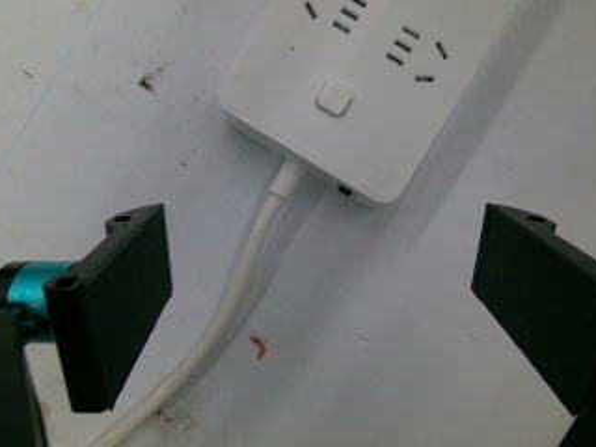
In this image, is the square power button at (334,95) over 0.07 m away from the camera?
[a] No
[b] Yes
[b] Yes
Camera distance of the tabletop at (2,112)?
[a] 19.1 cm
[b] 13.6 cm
[a] 19.1 cm
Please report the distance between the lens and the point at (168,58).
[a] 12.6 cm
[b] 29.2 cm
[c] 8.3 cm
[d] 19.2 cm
[d] 19.2 cm
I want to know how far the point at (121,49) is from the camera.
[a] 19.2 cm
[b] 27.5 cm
[a] 19.2 cm
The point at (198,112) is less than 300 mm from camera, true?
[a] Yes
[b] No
[a] Yes
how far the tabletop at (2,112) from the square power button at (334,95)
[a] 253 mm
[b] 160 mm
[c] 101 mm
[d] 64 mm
[b] 160 mm
